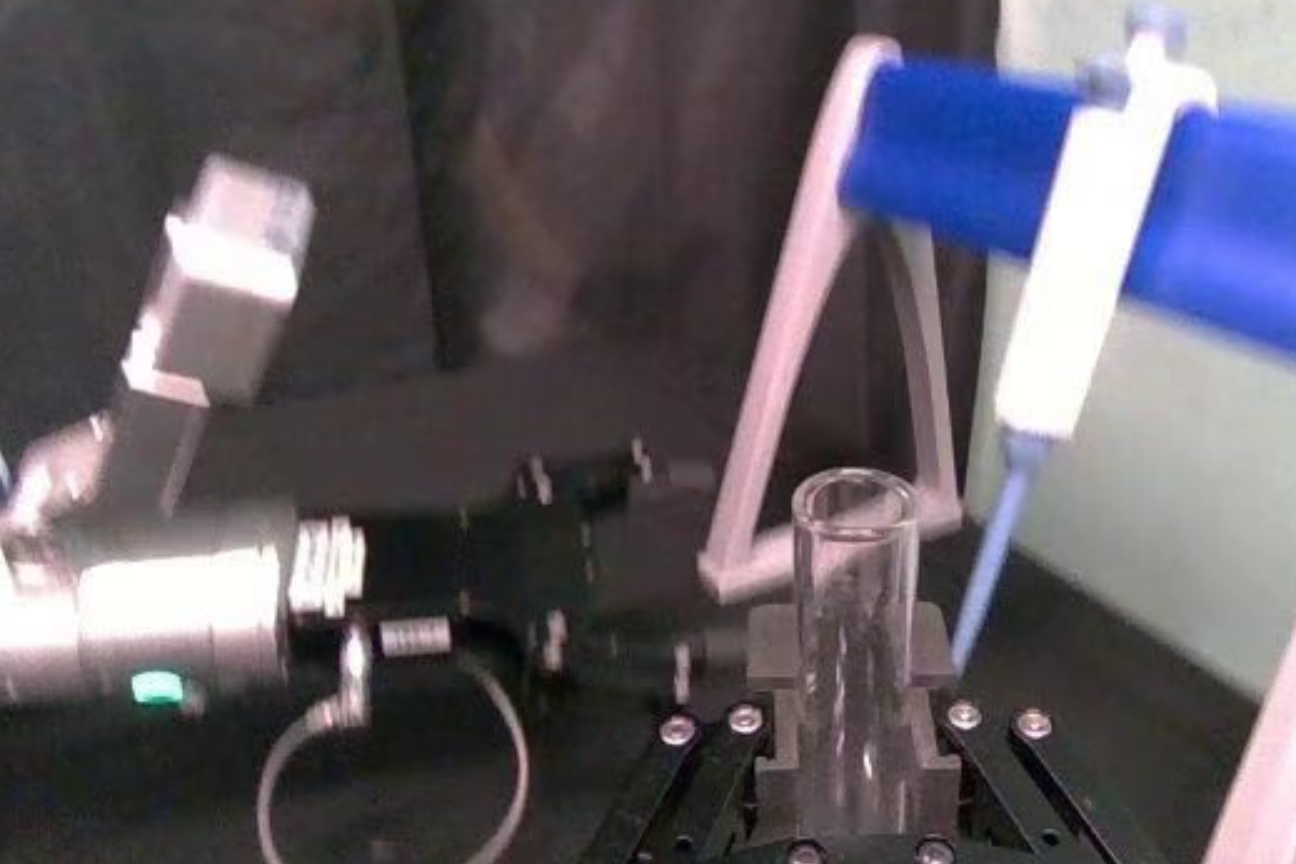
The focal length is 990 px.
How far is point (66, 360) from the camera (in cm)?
62.9
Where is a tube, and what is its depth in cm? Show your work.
Location: (852, 513)
Endpoints: (800, 654), (907, 654)
Apparent size = 907 - 800 = 107 px
Physical size ≈ 1.5 cm
Distance from the camera = focal length * physical size / apparent size = 990 * 1.5 / 107 = 13.9 cm
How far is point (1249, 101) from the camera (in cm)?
70.7
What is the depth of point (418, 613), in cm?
31.4
